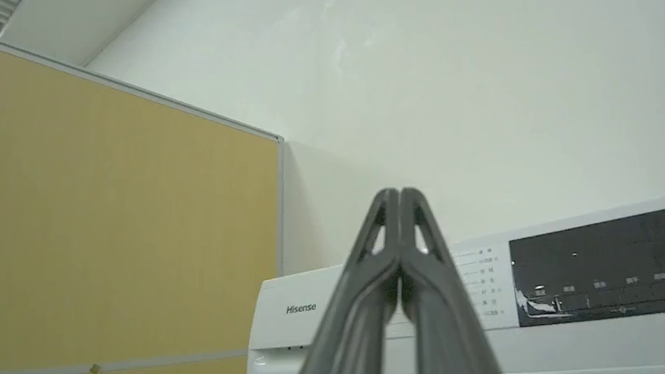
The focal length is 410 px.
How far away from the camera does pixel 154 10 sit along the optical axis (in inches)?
92.72

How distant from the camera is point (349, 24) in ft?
4.594

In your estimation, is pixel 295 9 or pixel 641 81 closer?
pixel 641 81

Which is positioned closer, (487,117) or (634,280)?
(634,280)

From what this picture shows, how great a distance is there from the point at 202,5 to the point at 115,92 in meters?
1.172

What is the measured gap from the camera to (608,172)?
2.566 feet

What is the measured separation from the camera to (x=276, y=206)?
146.4 centimetres

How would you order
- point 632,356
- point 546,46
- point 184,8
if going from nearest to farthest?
point 632,356 < point 546,46 < point 184,8

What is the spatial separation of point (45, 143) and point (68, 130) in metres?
0.062

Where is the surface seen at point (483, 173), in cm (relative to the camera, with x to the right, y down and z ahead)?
(37.6, -3.3, 98.5)

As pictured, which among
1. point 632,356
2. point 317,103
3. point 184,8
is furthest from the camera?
point 184,8

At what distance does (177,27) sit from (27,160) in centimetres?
150.0

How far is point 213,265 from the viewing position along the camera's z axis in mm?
1237

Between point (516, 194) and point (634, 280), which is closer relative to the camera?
point (634, 280)

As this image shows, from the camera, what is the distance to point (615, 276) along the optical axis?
1.064 ft

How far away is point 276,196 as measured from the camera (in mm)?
1474

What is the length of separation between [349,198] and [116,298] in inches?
25.32

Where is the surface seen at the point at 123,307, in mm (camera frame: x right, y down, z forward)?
(-489, 286, 1047)

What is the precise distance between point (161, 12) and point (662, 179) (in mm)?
2430

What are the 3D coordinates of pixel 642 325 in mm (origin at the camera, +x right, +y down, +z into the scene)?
(253, 115, 303)

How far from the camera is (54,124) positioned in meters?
1.042

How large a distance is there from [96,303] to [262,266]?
471 mm

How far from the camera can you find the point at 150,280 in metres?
1.105
